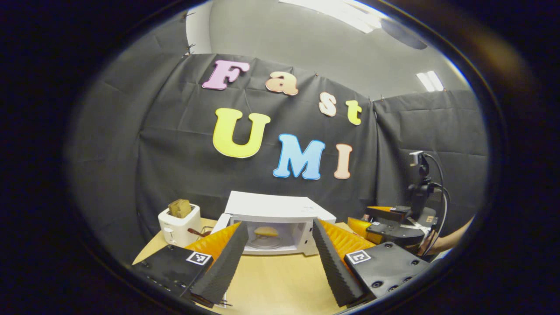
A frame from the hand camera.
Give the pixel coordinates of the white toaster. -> column 178, row 225
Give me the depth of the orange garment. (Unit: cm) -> Orange garment not found
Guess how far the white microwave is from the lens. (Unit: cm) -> 55.6
